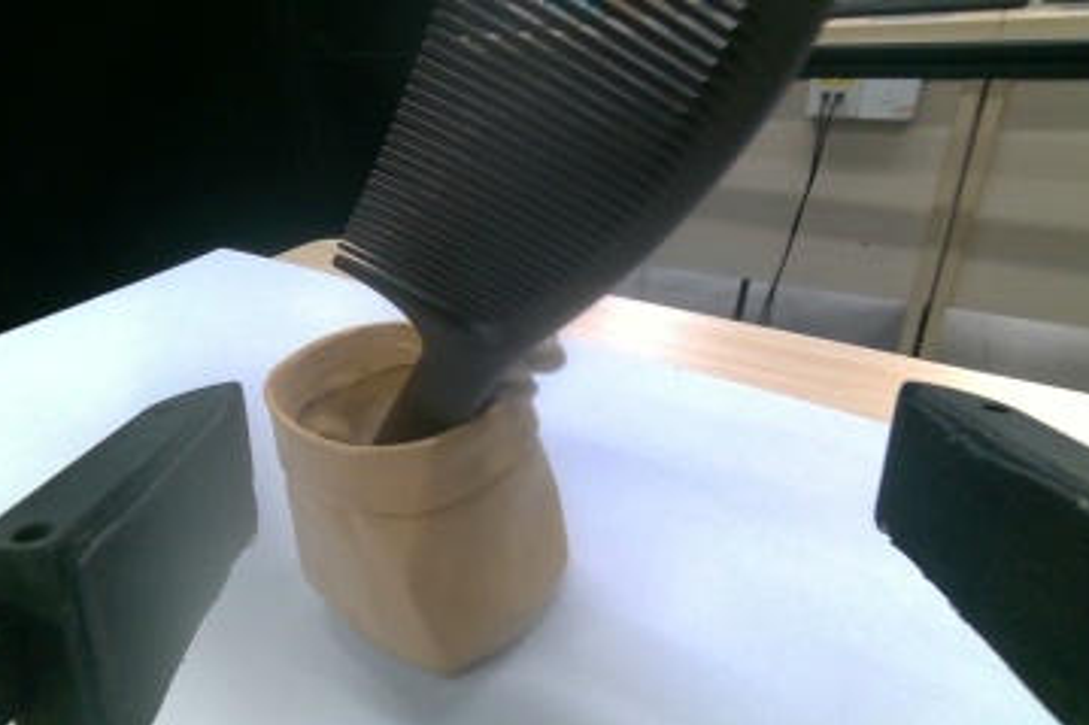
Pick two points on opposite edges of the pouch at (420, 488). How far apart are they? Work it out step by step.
Actual size ≈ 10.6 cm
Endpoints: (385, 324), (460, 671)
Size in pixels = √((460 − 385)² + (671 − 324)²) = 355 px
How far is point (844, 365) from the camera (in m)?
0.35
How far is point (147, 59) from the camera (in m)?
1.02
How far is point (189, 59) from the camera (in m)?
1.10
